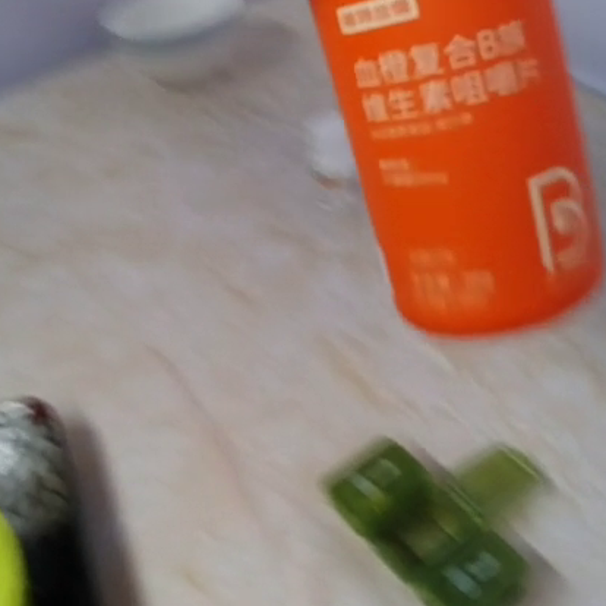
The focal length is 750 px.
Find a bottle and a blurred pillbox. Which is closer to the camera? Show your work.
Bottle: at (461, 129), depth ≈ 14.9 cm
Blurred pillbox: at (439, 532), depth ≈ 31.0 cm
Comparison: 14.9 < 31.0
Answer: bottle
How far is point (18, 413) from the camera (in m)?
0.365
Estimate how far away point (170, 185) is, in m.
0.550
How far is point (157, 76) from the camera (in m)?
0.654
